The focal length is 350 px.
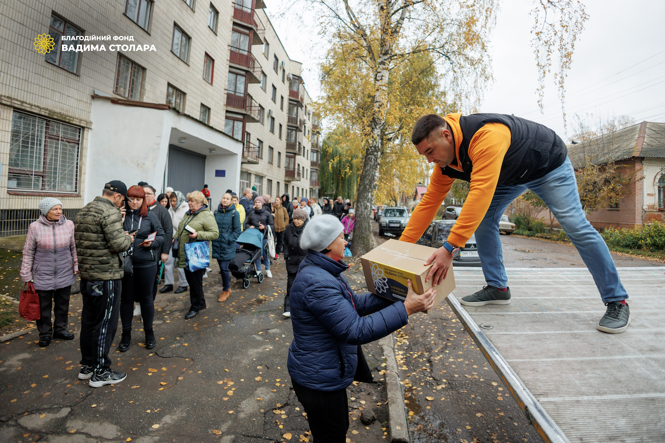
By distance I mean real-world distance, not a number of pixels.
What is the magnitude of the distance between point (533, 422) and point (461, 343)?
3.94 metres

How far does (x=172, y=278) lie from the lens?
24.6 feet

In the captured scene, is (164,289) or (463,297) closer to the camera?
(463,297)

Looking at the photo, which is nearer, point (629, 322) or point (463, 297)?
point (629, 322)

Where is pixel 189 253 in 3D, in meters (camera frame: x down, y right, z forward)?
(0.54, -2.42, 5.90)

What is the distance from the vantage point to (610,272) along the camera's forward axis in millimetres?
2545

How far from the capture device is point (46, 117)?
10.3 meters

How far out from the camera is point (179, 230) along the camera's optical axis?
6.16 m

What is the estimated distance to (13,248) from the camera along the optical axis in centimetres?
865

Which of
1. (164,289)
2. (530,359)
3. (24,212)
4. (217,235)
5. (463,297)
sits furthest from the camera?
(24,212)

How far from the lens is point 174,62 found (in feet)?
53.3

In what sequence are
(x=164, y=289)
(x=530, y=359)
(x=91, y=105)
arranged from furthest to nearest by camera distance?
(x=91, y=105) → (x=164, y=289) → (x=530, y=359)

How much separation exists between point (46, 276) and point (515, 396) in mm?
5589

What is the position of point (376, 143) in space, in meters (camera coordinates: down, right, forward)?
(-2.70, 1.51, 12.09)

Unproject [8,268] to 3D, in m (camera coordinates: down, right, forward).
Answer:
(1.01, -6.93, 7.46)

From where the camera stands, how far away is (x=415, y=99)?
1786 centimetres

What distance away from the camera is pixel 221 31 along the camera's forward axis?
20453 mm

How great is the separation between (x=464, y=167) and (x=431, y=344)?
3.69 metres

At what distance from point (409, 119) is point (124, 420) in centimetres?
1456

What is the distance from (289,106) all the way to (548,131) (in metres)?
40.2

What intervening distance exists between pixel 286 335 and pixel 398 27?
34.9ft

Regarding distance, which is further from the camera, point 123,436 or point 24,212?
point 24,212

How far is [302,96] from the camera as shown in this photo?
1668 inches
